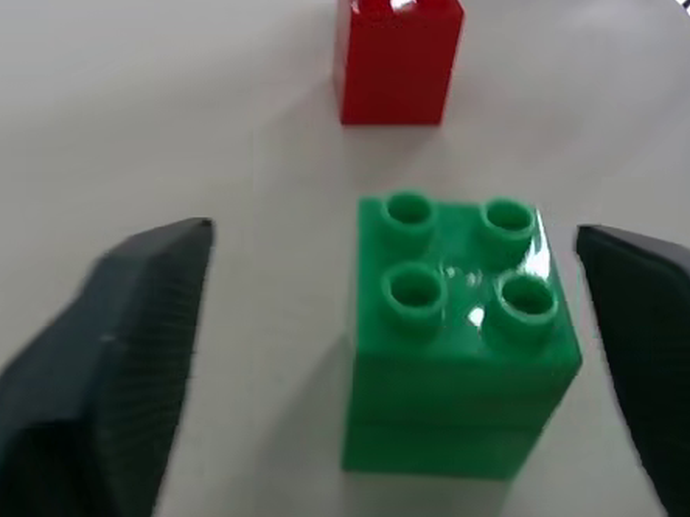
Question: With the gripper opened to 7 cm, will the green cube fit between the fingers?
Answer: yes

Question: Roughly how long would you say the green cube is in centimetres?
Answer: approx. 4.7 cm

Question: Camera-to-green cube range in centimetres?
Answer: approx. 8.8 cm

